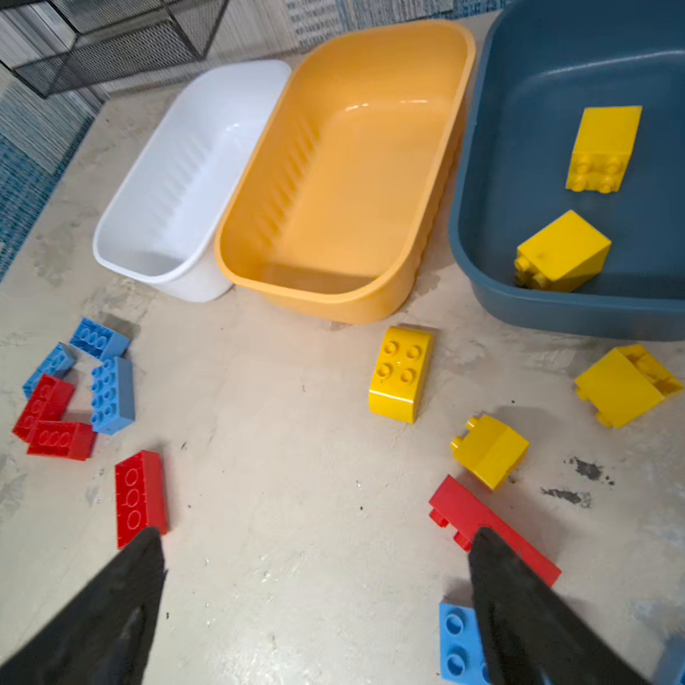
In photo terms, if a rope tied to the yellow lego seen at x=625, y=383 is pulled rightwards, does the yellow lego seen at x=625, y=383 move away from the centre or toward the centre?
Away from the centre.
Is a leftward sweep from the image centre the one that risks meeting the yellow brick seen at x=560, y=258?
No.
